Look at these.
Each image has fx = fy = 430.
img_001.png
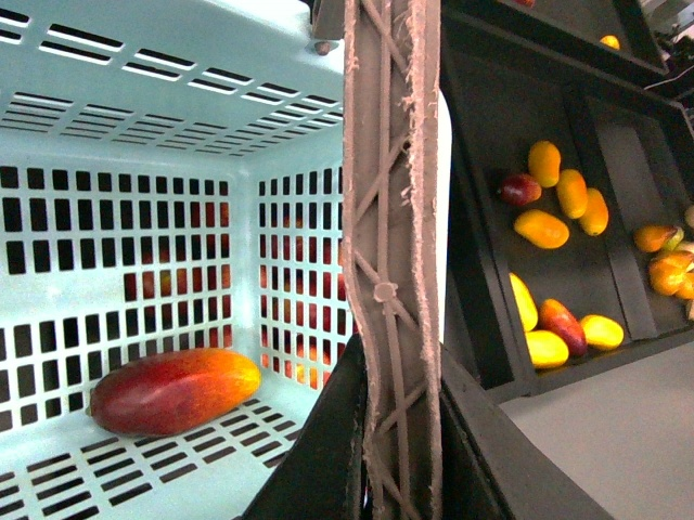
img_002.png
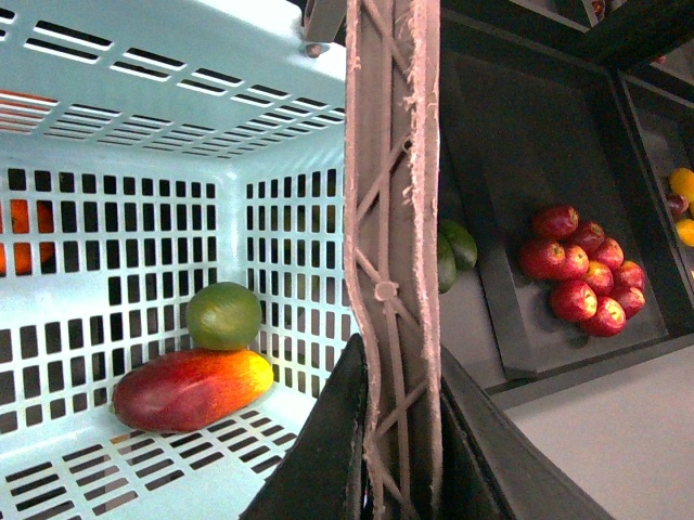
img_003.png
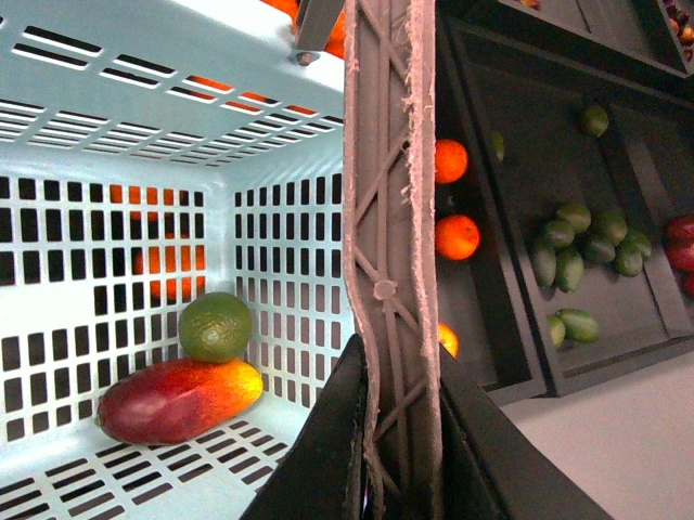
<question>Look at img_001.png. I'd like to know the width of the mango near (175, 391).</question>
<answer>58 mm</answer>
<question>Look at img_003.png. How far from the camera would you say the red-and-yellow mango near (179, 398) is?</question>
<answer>302 mm</answer>
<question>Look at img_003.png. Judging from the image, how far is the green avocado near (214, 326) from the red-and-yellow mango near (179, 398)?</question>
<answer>56 mm</answer>
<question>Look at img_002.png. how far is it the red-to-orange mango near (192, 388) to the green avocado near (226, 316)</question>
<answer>57 mm</answer>
